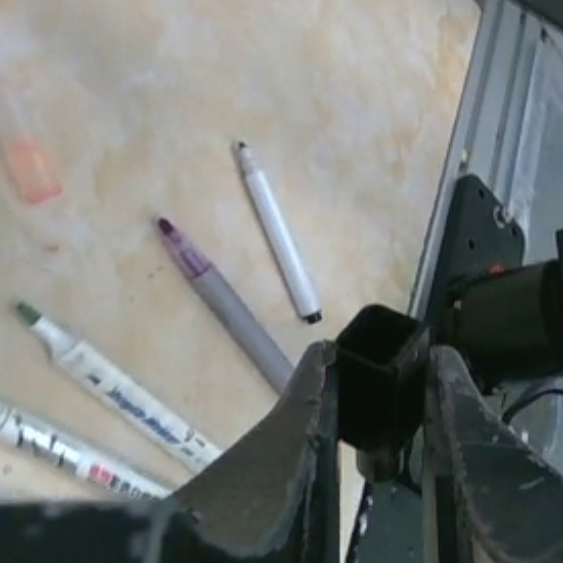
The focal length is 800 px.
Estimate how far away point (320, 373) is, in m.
0.126
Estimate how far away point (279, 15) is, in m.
0.392
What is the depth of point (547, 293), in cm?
39.7
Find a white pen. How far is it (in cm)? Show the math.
Location: (265, 205)
Opposite edges: (237, 142), (315, 323)
Apparent size = √((315 − 237)² + (323 − 142)²) = 197 px
Physical size ≈ 8.6 cm
Distance = focal length × physical size / apparent size = 800 × 8.6 / 197 = 34.9 cm
